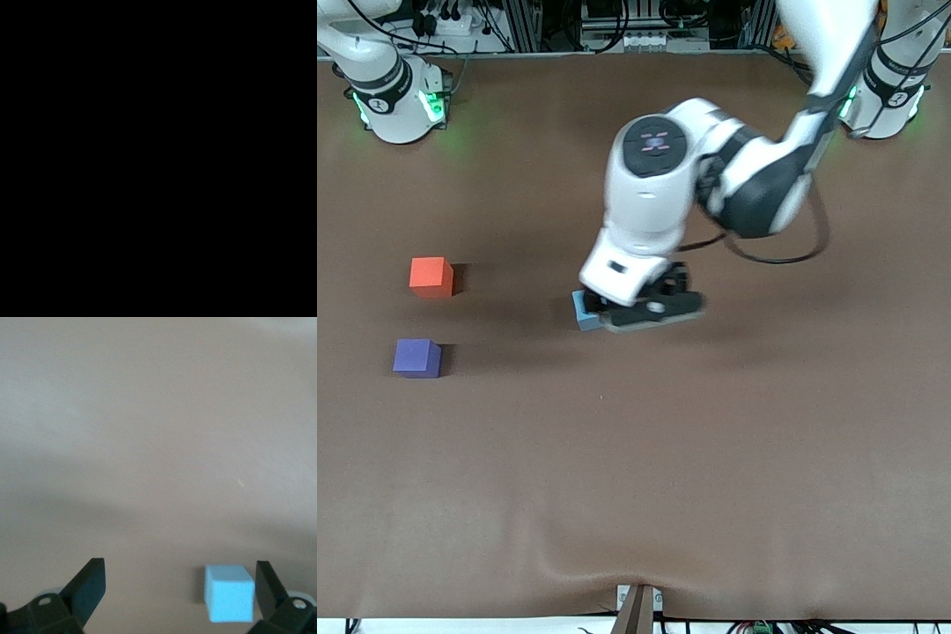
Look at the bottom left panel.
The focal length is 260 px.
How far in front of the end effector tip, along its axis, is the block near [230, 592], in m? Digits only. 0.176
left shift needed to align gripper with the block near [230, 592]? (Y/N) N
